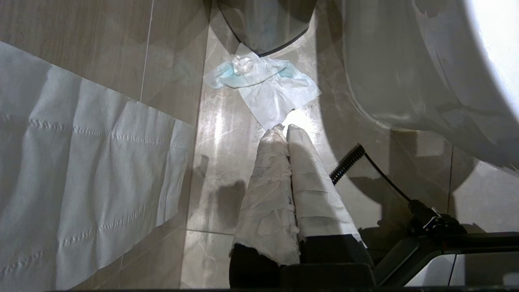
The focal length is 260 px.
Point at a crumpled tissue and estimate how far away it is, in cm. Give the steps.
Location: (263, 86)
Endpoints: (230, 59), (294, 108)
Apparent size = sqrt((294 - 230)^2 + (108 - 59)^2) = 81 px
Physical size: about 19.8 cm
Depth = focal length * physical size / apparent size = 260 * 19.8 / 81 = 63.6 cm
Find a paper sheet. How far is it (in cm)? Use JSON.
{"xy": [80, 162], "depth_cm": 13.0}
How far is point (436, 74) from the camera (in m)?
0.291
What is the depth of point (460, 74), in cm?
24.7
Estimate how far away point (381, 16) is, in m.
0.469
